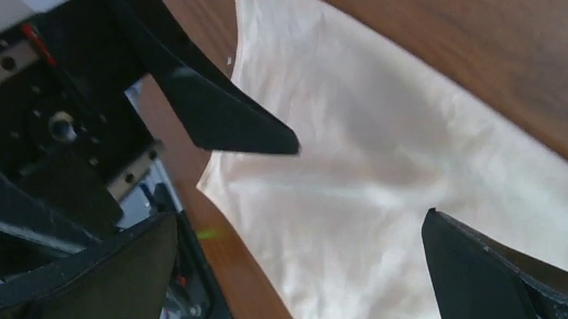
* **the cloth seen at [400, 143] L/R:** Right.
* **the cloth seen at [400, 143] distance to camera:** 265 mm.
